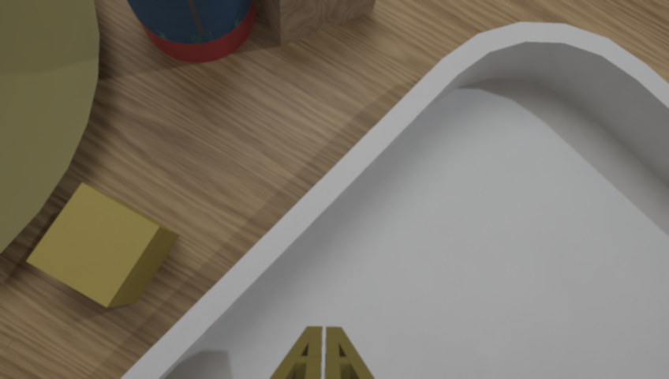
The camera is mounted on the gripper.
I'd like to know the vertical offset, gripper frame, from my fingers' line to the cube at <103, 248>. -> Up 21 millimetres
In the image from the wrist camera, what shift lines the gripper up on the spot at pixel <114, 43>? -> Left 83 millimetres / up 92 millimetres
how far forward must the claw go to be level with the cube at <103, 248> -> 24 millimetres
